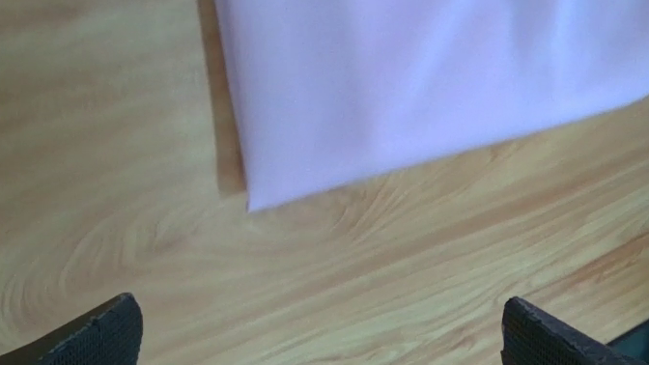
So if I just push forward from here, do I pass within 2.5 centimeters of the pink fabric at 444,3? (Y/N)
N
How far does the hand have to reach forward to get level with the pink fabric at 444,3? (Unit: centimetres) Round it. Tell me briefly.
Roughly 15 centimeters.
